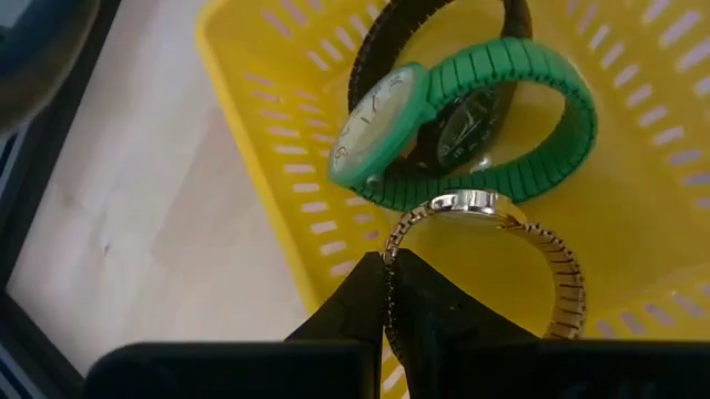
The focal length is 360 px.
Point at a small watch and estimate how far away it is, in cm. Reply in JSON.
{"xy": [455, 136], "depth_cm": 11.7}
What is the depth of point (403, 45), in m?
0.129
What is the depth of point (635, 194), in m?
0.116
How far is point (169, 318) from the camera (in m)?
0.181
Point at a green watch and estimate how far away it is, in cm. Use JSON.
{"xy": [413, 93], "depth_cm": 9.4}
